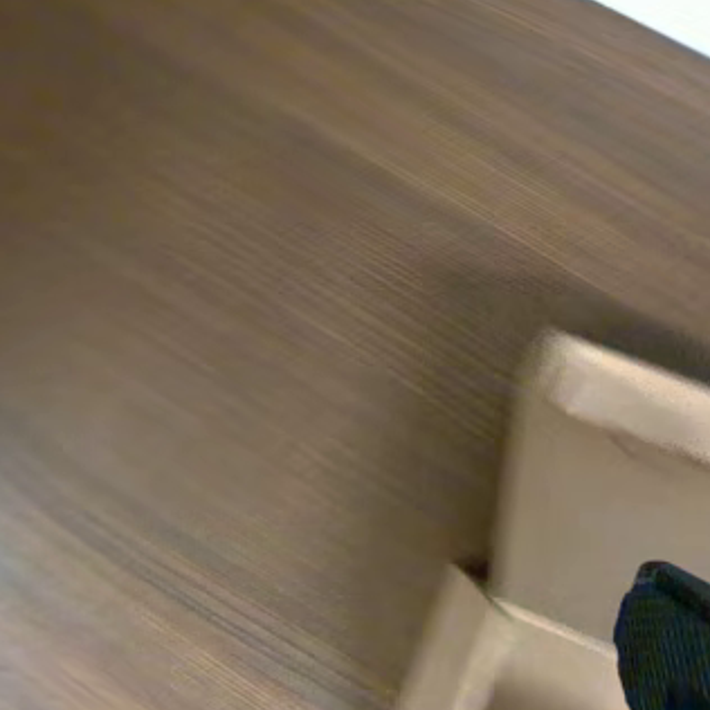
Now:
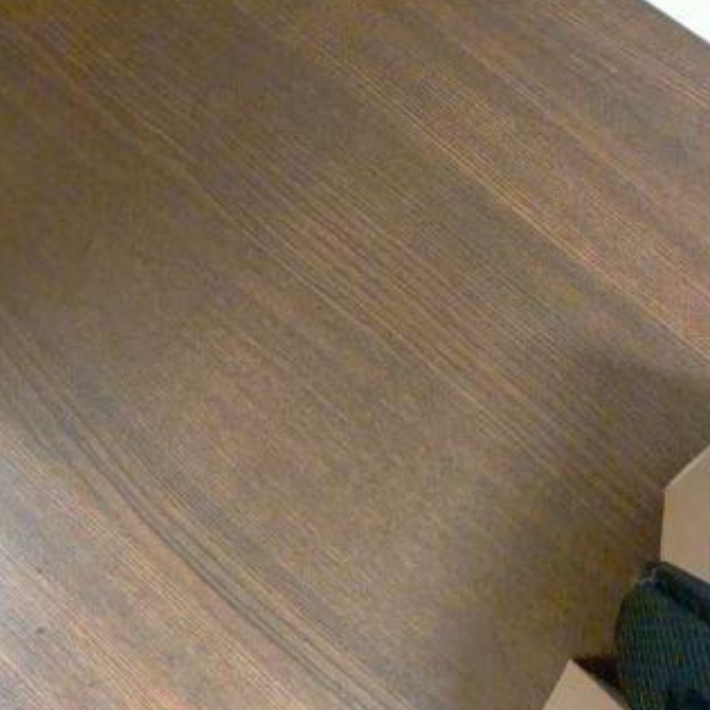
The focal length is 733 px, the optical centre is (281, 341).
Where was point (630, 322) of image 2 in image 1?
[470, 236]
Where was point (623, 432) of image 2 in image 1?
[478, 341]
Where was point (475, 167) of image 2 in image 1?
[305, 110]
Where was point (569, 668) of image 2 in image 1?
[449, 571]
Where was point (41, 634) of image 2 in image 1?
out of view
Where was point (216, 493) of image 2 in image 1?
[98, 461]
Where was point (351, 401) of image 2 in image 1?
[216, 351]
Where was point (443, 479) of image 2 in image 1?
[313, 413]
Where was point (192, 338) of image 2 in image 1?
[55, 315]
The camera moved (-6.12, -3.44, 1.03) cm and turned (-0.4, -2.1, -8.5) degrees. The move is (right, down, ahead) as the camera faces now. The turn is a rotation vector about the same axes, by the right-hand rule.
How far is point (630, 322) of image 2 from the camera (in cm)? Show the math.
Same point in image 1: (470, 236)
Lens distortion: small
Corrected for the turn = (470, 236) rotated by (0.4, 2.1, 8.5) degrees = (513, 261)
Disparity in x = 513 - 630 = -117 px
Pixels from centre = 513 - 281 = 232 px
Depth = (focal length * move right - pixels from centre * move ahead) / disparity = (733 * (-6.12) - 232 * 1.03) / (-117) = (-4485.96 - 238.96) / (-117) = -4724.92 / (-117) = 40.4 cm
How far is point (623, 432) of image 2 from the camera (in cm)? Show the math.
Same point in image 1: (478, 341)
Lens distortion: small
Corrected for the turn = (478, 341) rotated by (0.4, 2.1, 8.5) degrees = (505, 367)
Disparity in x = 505 - 623 = -118 px
Pixels from centre = 505 - 281 = 224 px
Depth = (focal length * move right - pixels from centre * move ahead) / disparity = (733 * (-6.12) - 224 * 1.03) / (-118) = (-4485.96 - 230.72) / (-118) = -4716.68 / (-118) = 40.0 cm
